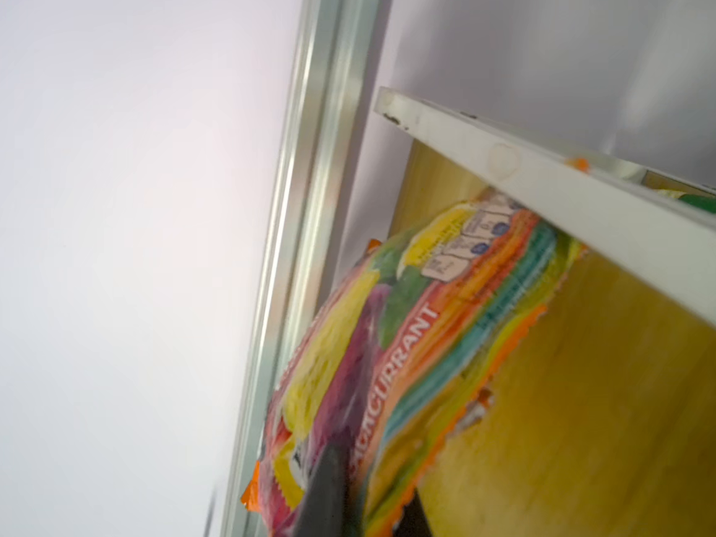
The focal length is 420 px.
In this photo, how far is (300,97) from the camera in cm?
19.3

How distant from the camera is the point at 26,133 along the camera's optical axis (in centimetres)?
19.1

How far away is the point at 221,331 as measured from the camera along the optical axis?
0.884 feet

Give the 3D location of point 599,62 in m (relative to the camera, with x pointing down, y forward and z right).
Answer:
(-0.127, 0.263, 0.158)

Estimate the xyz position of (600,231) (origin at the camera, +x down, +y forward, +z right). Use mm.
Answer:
(-7, 83, 49)

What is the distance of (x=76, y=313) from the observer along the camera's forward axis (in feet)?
0.777

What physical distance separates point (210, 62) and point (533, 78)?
0.193 metres

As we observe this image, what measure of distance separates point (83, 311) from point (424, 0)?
0.249 m

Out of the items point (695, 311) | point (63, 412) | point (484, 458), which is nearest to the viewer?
point (695, 311)

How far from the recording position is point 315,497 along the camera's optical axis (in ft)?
0.255

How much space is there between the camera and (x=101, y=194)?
21.2cm

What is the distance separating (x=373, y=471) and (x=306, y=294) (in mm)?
170

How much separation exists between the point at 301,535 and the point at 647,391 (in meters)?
0.081

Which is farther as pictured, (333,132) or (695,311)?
(333,132)

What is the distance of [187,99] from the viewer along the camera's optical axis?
0.665ft

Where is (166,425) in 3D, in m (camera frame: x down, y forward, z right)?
(0.098, 0.292, -0.129)

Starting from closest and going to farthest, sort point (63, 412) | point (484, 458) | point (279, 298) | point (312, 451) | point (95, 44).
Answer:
1. point (312, 451)
2. point (484, 458)
3. point (95, 44)
4. point (279, 298)
5. point (63, 412)

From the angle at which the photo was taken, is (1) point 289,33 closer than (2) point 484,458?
No

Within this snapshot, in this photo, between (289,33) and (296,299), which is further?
(296,299)

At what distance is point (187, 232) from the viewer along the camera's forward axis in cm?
23.4

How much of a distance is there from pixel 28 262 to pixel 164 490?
185mm

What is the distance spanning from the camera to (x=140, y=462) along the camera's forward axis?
0.979 ft

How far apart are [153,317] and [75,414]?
8.0 cm
